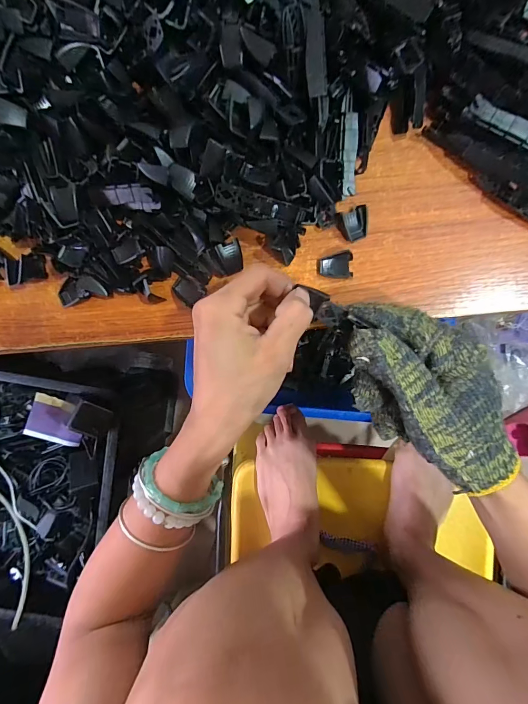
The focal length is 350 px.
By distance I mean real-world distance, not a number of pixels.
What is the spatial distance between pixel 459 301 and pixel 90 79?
0.962 feet

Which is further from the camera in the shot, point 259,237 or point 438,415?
point 259,237

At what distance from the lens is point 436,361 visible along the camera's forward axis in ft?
0.680

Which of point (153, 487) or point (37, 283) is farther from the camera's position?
point (37, 283)

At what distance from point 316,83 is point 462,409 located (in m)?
0.208

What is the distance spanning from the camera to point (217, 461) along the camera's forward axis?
8.69 inches

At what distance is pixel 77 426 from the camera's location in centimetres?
51.8

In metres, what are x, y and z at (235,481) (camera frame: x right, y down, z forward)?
(-0.038, 0.171, 0.466)

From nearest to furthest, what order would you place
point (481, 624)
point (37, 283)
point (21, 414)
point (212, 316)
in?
point (212, 316)
point (481, 624)
point (37, 283)
point (21, 414)

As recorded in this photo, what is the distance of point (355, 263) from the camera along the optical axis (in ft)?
0.835

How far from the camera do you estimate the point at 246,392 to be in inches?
7.80

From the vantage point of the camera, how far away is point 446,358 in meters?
0.204

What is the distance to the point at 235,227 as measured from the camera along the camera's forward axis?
10.28 inches

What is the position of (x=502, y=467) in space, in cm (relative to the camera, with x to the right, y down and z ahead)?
(14.4, 7.0, 21.3)

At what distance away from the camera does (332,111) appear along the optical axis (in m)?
0.228

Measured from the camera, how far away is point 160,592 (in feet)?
0.839

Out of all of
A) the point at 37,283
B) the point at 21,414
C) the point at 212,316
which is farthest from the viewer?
the point at 21,414

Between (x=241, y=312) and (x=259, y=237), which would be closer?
(x=241, y=312)

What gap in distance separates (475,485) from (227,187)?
249 millimetres

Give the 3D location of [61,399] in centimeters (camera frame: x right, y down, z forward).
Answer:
(-35.9, 8.5, 62.2)

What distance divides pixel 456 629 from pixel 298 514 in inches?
8.35

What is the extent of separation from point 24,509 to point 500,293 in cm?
75.2

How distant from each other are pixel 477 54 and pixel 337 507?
1.527 feet
